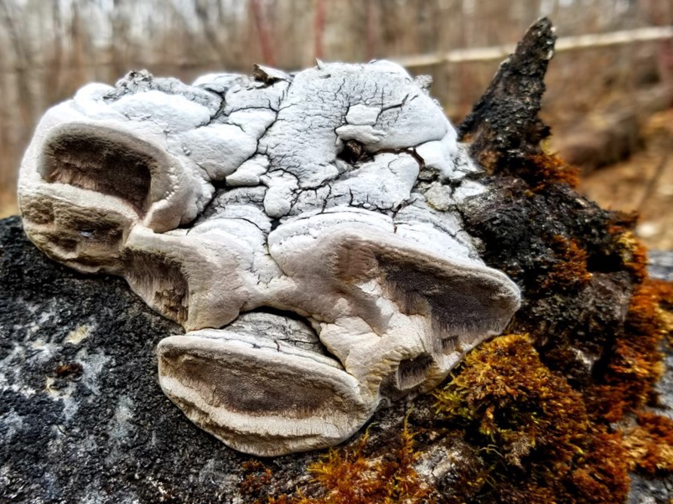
the point at column 230, row 387 or the point at column 115, row 289 nearer to camera
Answer: the point at column 230, row 387
From the camera, how far is the white fungal crust at column 274, row 239?
Answer: I'd say 18.9 cm.
From this vantage point, how far off is the point at column 525, row 345?
Answer: That's 19.8 cm.
Tell me how far into the scene the point at column 473, row 224 sits, measured from the camera.
Answer: The point at column 473, row 224 sits about 20.6 cm away.
